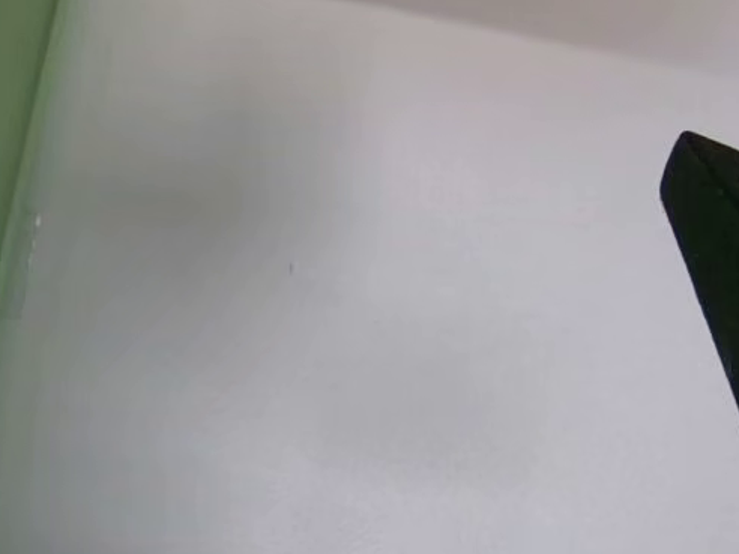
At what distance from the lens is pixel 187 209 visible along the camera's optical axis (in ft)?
0.92

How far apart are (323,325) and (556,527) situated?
0.09m

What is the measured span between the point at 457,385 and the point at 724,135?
114 mm

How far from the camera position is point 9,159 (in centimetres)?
27.0

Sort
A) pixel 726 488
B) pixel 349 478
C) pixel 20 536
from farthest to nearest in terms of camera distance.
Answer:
pixel 726 488 > pixel 349 478 > pixel 20 536

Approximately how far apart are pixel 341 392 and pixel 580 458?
0.230 ft

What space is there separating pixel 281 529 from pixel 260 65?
134mm

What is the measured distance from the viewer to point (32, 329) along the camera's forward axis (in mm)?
266

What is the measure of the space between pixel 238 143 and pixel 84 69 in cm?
5.1

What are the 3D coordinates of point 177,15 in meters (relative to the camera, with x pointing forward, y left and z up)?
(0.286, 0.058, 0.079)

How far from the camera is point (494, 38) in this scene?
30.6 cm

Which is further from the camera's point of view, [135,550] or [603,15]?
[603,15]

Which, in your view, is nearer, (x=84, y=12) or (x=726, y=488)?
(x=84, y=12)

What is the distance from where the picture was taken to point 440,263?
0.960 ft

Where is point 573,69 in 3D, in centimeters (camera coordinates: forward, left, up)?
(30.9, -6.1, 6.4)

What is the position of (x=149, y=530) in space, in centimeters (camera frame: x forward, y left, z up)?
(26.6, 6.1, -7.0)

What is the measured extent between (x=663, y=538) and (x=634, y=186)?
10.1 centimetres

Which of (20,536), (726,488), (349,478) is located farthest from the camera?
(726,488)

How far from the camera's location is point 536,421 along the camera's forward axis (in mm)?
292

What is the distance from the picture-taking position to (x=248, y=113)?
0.29m

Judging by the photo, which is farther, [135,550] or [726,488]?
[726,488]

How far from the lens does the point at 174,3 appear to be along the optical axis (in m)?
0.29

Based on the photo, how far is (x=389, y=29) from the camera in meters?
0.30
